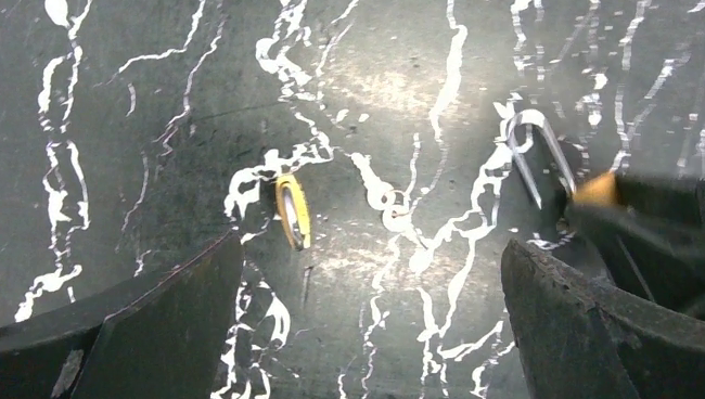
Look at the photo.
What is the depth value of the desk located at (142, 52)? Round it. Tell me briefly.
The range from the camera to the desk located at (142, 52) is 0.23 metres.
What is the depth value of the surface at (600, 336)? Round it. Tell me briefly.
The range from the camera to the surface at (600, 336) is 0.08 metres.
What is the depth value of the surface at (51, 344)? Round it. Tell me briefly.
The range from the camera to the surface at (51, 344) is 0.07 metres.
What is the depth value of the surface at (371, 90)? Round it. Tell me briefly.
The range from the camera to the surface at (371, 90) is 0.25 metres.
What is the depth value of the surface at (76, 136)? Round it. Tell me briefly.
The range from the camera to the surface at (76, 136) is 0.24 metres.
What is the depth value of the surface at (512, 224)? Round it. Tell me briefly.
The range from the camera to the surface at (512, 224) is 0.27 metres.
